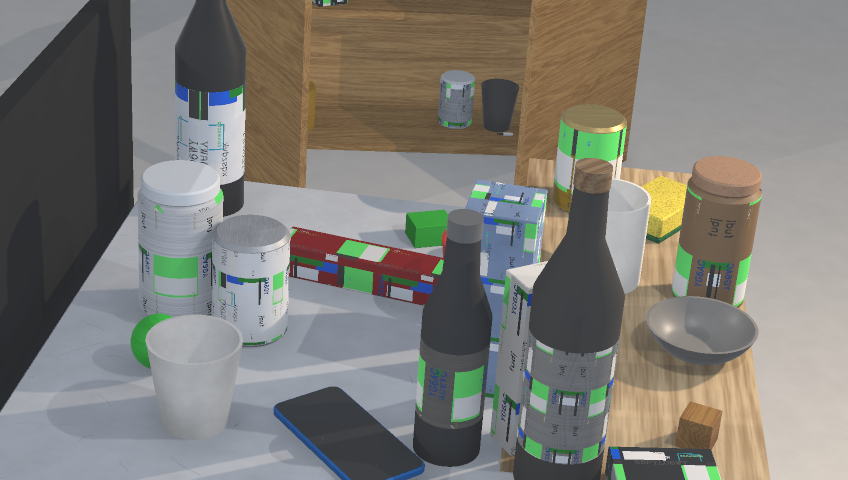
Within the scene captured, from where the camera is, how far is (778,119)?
3910 mm

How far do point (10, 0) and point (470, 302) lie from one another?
309.1cm

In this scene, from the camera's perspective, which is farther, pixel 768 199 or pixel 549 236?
pixel 768 199

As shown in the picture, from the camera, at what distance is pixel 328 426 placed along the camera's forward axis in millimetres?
1530

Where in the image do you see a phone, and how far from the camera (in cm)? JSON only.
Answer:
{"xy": [347, 437], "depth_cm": 151.7}

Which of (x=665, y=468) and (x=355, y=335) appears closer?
(x=665, y=468)

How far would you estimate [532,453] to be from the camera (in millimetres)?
1453

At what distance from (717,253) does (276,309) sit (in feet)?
1.47

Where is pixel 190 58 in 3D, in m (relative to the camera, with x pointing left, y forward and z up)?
(0.245, 1.802, 0.191)

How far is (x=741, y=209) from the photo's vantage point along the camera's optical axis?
170.2 centimetres

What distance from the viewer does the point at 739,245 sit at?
5.655ft

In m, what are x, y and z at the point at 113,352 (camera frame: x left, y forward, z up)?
(0.295, 1.631, -0.107)

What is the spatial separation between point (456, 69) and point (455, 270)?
2.36 meters

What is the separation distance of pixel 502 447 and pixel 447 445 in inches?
2.53

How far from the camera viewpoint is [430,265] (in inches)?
68.78

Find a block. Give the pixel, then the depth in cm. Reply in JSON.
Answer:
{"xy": [698, 427], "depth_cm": 153.2}

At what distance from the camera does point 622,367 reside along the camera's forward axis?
5.459ft

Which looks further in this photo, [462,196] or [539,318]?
[462,196]

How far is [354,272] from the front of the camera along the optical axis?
1754mm
